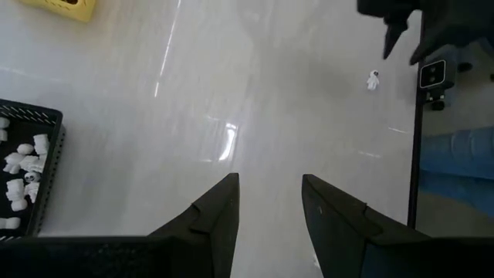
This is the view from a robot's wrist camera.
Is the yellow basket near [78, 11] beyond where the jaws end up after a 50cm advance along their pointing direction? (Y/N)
N

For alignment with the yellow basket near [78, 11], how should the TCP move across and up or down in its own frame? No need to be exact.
Left: 21cm; up: 10cm

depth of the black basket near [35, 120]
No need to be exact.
29cm

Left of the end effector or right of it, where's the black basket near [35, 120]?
Left

